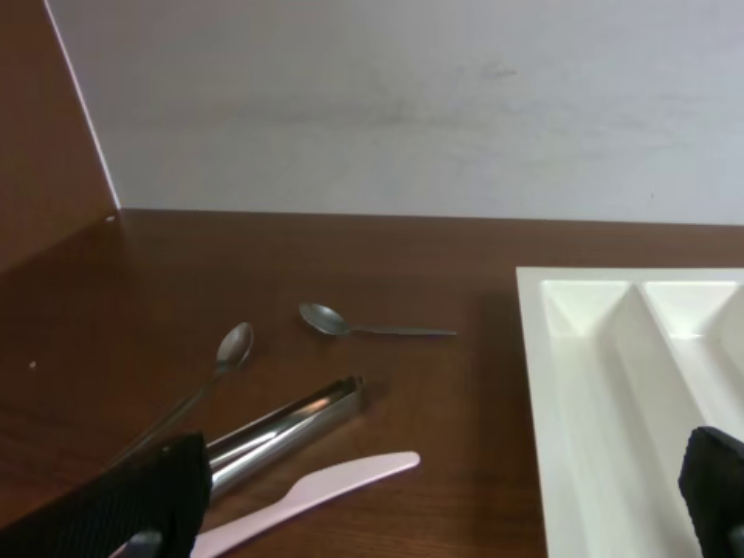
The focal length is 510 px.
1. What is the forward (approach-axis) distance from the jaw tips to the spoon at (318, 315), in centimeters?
~29.5 centimeters
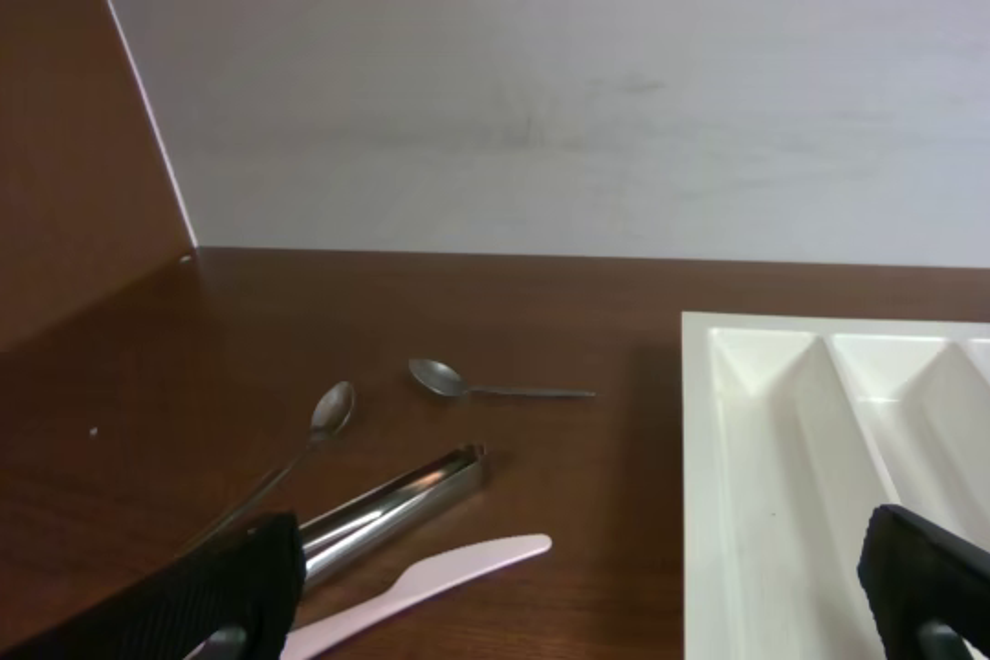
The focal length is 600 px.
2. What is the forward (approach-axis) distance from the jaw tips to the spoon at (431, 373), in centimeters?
~29.5 centimeters
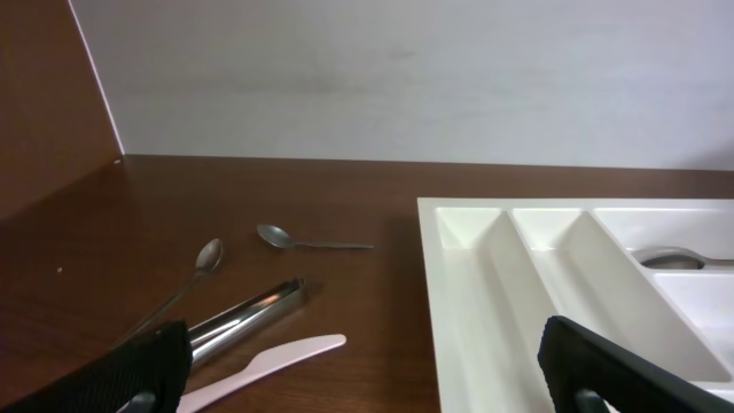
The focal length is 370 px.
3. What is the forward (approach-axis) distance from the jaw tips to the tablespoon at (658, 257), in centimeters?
~24.6 centimeters
